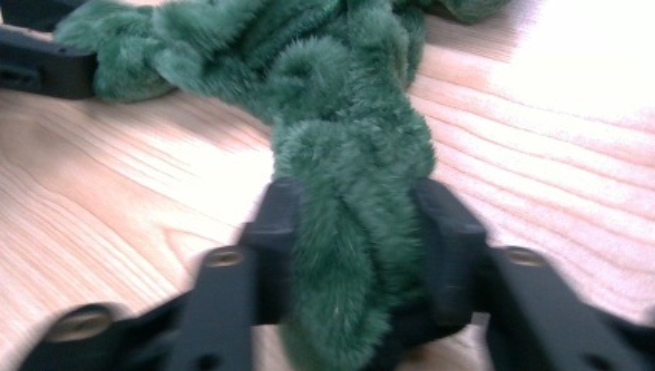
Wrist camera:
Give me the depth of pixel x=142, y=167. Give it in cm. A rough figure will do.
Seen from the camera, pixel x=142, y=167 lies at a depth of 14 centimeters.

please estimate depth for pixel x=462, y=280
Give it in cm. A rough figure will do.
From the viewpoint of this photo, pixel x=462, y=280 is 7 centimeters away.

Can you tell if pixel x=314, y=254 is closer to the camera than pixel x=634, y=206? Yes or no?
yes

What depth would a depth sensor at the camera report for pixel x=39, y=289 in cm? A rough figure will do.
The distance between the lens and pixel x=39, y=289 is 13 centimeters.

Between pixel x=314, y=254 and pixel x=352, y=266, what's the distance in cm? A rough figure will do.
The direct distance between pixel x=314, y=254 and pixel x=352, y=266 works out to 1 centimeter.

Which has the larger distance to the camera, pixel x=229, y=84 or pixel x=352, y=266?
Of the two, pixel x=229, y=84 and pixel x=352, y=266, the farther is pixel x=229, y=84.

